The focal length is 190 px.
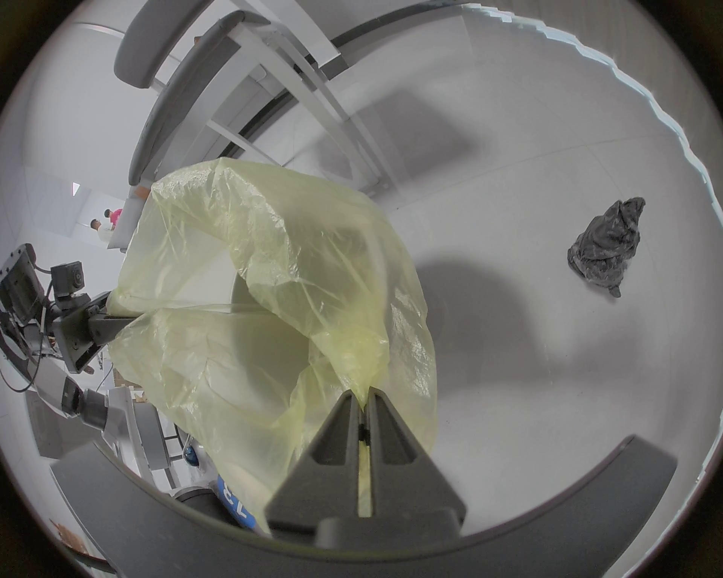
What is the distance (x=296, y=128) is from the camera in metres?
0.72

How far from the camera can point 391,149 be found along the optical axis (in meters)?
0.44

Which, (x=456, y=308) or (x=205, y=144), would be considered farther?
(x=205, y=144)

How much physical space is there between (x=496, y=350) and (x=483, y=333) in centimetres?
3.5

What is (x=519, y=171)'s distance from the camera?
28.6cm

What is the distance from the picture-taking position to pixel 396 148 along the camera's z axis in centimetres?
43.4

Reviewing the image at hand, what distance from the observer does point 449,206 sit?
350 millimetres

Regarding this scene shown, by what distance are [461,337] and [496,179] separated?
1.037ft

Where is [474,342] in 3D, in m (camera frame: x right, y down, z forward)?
(0.190, 0.089, 0.294)

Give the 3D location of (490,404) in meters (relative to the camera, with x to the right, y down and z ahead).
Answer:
(0.217, 0.192, 0.260)

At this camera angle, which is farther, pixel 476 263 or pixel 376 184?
pixel 376 184

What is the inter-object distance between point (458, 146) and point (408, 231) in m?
0.24

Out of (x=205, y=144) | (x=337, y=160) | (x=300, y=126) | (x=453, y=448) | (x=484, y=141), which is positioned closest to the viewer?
(x=453, y=448)

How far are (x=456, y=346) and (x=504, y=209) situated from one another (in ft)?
0.87

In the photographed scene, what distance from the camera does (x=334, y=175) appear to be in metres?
0.52

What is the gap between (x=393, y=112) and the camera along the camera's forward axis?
18.26 inches

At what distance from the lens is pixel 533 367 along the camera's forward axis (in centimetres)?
23.9

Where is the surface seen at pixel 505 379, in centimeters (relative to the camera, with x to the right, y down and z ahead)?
(23.6, 14.7, 25.7)

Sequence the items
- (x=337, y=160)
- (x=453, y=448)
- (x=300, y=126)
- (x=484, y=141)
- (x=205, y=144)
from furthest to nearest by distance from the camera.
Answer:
(x=205, y=144), (x=300, y=126), (x=337, y=160), (x=484, y=141), (x=453, y=448)

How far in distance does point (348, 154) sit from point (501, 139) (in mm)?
348

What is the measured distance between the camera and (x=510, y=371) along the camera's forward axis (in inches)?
10.07

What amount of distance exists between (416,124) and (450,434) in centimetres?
71.4

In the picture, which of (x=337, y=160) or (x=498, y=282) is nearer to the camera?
(x=498, y=282)
